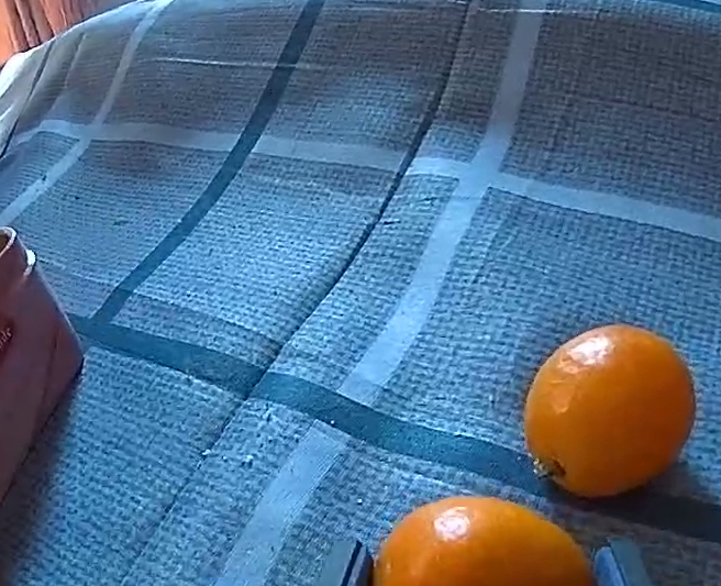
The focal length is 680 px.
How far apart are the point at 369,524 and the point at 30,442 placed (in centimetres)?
11.0

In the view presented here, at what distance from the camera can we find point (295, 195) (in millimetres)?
254

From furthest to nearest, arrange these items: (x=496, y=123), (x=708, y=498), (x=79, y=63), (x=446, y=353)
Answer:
(x=79, y=63)
(x=496, y=123)
(x=446, y=353)
(x=708, y=498)

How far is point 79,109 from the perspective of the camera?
34.3cm

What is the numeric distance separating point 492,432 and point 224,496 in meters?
0.068

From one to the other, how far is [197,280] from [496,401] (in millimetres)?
114

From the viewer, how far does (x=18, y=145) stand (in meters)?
0.359

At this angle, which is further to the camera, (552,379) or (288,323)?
(288,323)

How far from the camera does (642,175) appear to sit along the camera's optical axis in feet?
0.702

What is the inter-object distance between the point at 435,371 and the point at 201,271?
97 millimetres

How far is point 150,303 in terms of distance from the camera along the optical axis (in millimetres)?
224

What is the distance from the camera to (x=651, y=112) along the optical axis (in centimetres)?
22.3

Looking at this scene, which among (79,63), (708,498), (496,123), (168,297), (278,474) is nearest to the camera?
(708,498)

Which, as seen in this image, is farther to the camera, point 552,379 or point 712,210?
point 712,210

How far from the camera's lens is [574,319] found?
17.9cm

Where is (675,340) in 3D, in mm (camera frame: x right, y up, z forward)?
(86, -12, 172)

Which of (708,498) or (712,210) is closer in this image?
(708,498)

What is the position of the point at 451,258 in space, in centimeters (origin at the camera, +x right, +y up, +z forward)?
(2.8, 1.1, 20.7)

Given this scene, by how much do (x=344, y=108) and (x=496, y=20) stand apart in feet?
0.235

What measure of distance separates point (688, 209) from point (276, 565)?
166 millimetres

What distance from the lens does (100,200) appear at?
0.291 metres

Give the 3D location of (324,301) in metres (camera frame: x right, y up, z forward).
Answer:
(-0.011, -0.003, 0.210)

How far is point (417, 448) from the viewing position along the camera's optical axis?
16.1 centimetres
